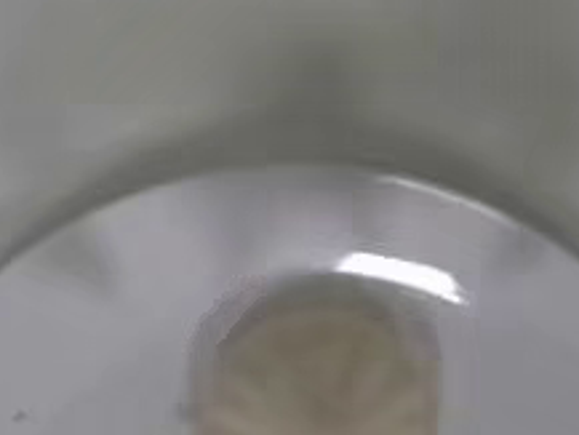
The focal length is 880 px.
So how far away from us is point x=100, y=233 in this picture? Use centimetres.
roughly 29 cm

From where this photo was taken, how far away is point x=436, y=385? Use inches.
roughly 12 in

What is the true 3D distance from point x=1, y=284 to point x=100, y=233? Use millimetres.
roughly 35 mm

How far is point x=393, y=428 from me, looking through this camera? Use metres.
roughly 0.31 m

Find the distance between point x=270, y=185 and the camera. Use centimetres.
roughly 30 cm

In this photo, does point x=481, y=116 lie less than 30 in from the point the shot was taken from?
yes

